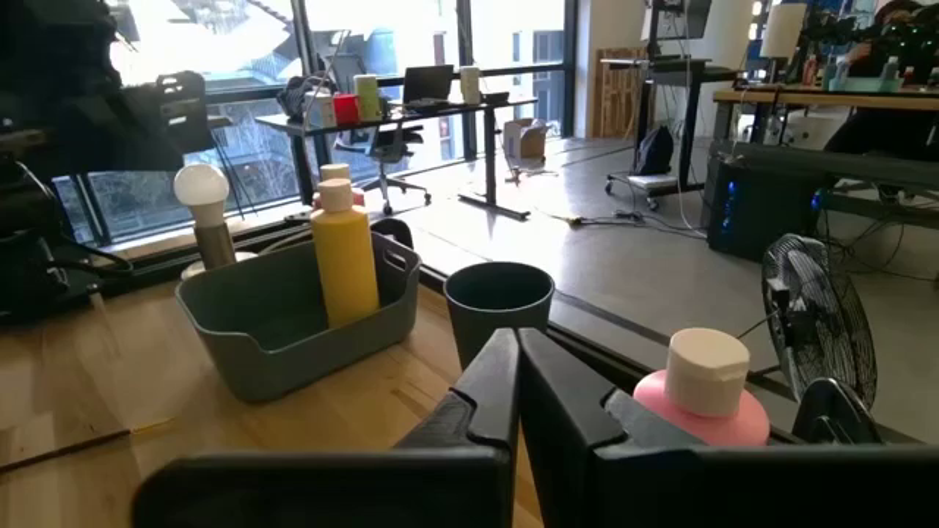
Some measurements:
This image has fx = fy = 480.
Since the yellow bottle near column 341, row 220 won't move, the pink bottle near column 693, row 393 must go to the left in the image to meet it.
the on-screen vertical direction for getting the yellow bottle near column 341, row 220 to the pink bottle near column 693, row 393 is down
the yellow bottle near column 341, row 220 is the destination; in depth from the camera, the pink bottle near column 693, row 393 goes farther
